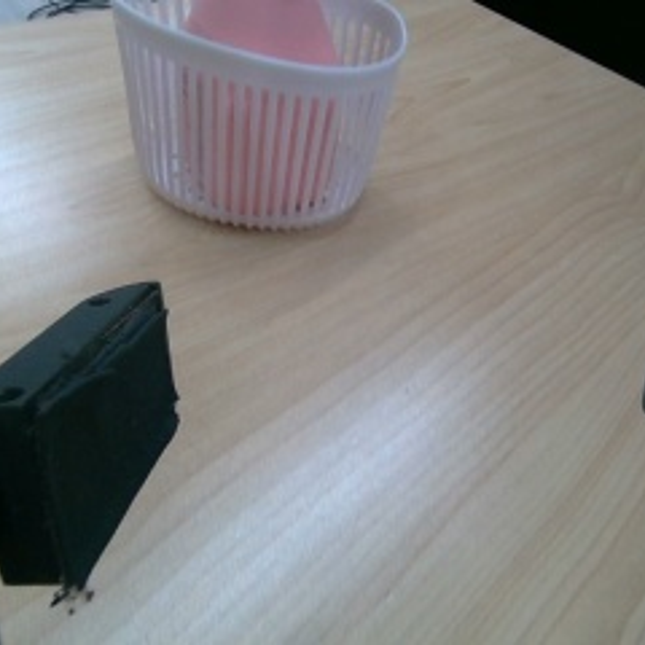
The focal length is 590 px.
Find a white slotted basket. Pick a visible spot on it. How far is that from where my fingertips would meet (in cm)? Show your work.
Where the fingertips would meet: at (425, 333), depth ≈ 11.2 cm
White slotted basket: at (256, 127), depth ≈ 25.0 cm
Ahead = object depth − fingertip depth = 25.0 − 11.2 = 13.8 cm
Right of the fingertips ≈ -6.0 cm
Down from the fingertips ≈ -8.6 cm
Total distance = √(ahead² + right² + down²) = √(13.8² + (-6.0)² + (-8.6)²) = 17.3 cm
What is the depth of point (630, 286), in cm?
32.7
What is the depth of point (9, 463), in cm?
6.6
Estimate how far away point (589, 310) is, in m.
0.306
